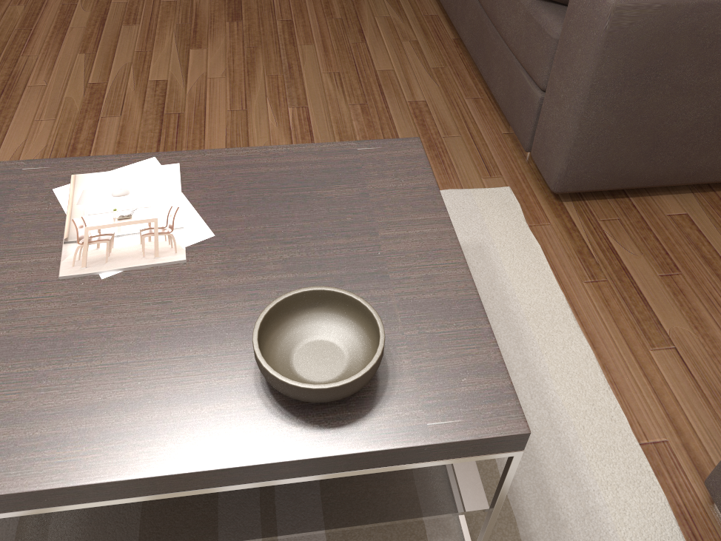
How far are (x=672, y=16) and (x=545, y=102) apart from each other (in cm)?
50

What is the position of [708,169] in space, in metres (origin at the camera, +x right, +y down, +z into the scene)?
(1.23, -0.36, 2.33)

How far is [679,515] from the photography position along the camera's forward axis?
1556 mm

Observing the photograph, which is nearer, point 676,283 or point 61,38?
point 676,283

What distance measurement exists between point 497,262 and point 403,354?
106cm

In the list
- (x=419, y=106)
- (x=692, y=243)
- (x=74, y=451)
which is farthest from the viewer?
(x=419, y=106)

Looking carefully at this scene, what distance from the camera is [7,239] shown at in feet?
4.40

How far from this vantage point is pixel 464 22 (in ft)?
10.2

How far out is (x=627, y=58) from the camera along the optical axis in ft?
6.44

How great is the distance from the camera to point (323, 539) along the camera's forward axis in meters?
1.48

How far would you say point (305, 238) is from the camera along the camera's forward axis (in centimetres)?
137

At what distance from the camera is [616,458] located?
64.8 inches

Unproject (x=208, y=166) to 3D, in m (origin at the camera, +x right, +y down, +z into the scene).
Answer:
(-0.36, -0.24, 1.54)

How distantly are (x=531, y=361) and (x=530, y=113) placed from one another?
1023mm

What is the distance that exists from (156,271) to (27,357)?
0.91 ft

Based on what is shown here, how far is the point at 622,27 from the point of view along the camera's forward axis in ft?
6.20

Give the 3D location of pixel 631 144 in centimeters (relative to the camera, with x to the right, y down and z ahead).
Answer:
(91, -42, 220)

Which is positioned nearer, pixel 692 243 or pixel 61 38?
pixel 692 243

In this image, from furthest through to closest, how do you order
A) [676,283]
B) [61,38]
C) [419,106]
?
[61,38] > [419,106] > [676,283]

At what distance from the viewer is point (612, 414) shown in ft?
5.71

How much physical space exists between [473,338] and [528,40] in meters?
1.57

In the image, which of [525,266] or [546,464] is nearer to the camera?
[546,464]

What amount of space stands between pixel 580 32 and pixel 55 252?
63.4 inches
